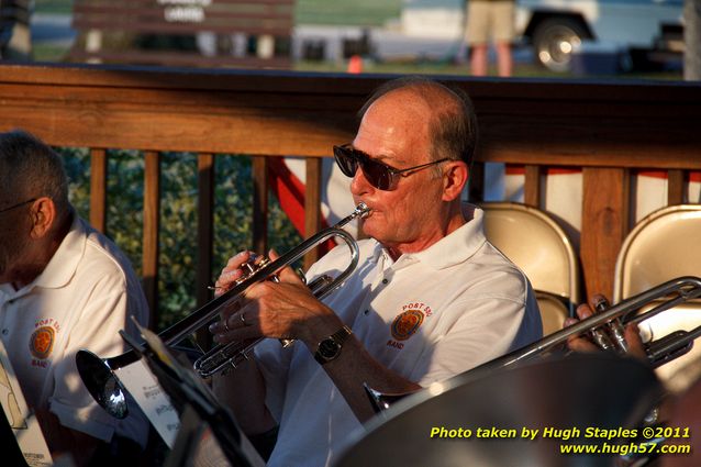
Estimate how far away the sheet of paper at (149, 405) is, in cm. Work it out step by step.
Edges: (119, 368), (173, 444)
True size ≈ 24.5 cm
Size in the image = √((173 - 119)² + (444 - 368)²) = 93 px
Focal length ≈ 2230 px
Distance from the camera = focal length × true size / size in the image = 2230 × 24.5 / 93 = 587.5 cm
